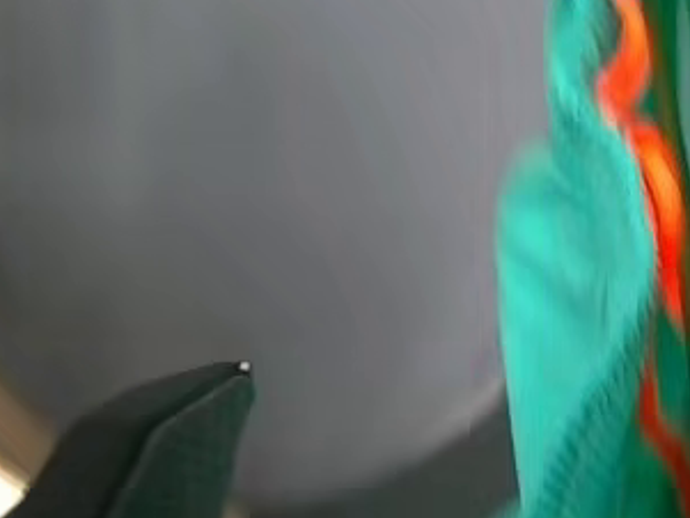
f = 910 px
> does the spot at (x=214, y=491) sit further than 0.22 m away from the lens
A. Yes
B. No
B
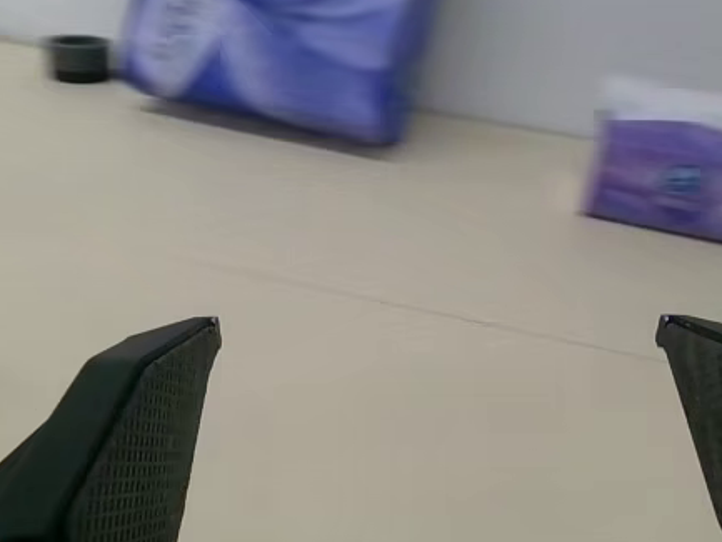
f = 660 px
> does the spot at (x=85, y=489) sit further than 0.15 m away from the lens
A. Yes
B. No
B
